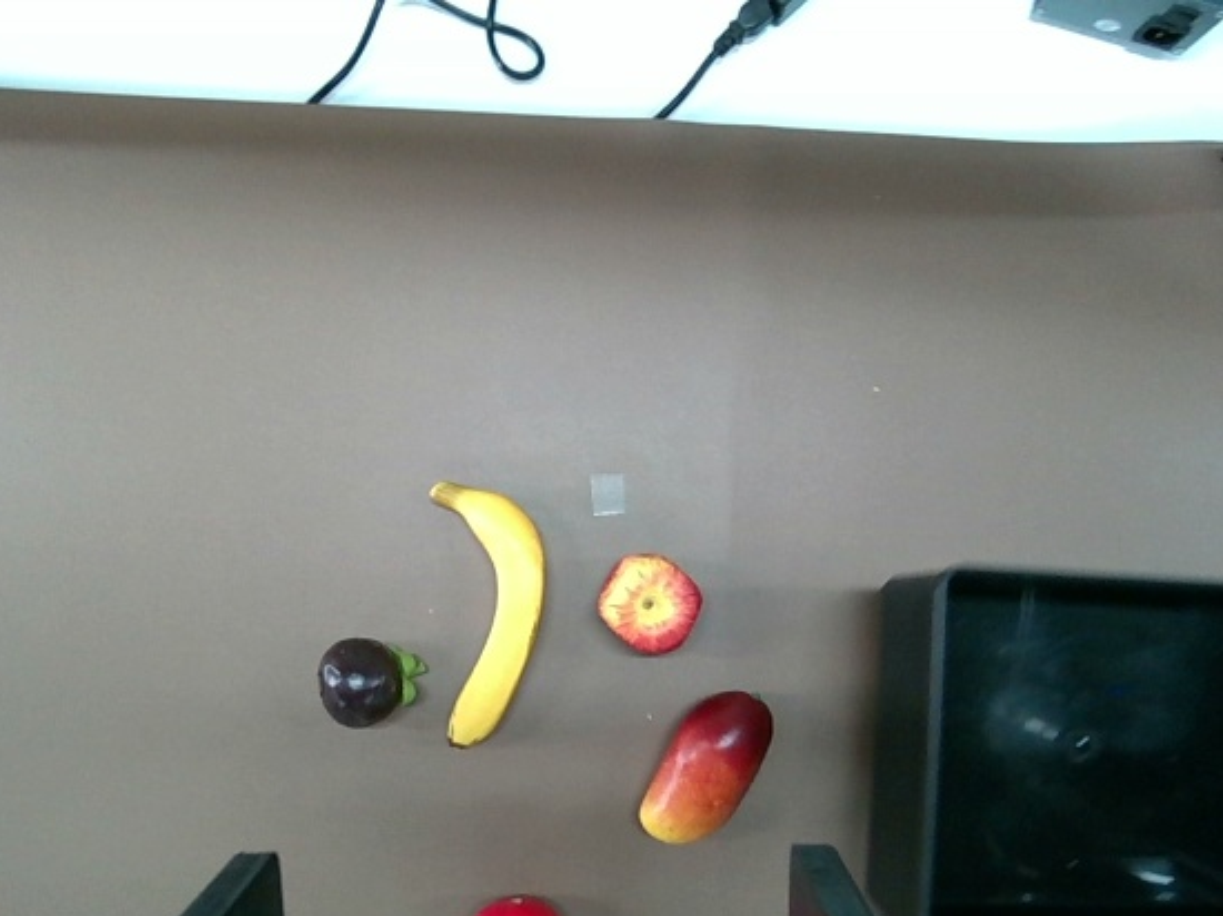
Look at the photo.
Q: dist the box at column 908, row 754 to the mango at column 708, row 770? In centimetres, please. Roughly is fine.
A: 13 centimeters
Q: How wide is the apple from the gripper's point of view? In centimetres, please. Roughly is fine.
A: 7 centimeters
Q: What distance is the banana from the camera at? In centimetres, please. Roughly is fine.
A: 61 centimeters
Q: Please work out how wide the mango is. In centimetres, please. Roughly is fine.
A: 6 centimeters
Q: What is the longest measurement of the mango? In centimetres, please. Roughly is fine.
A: 12 centimeters
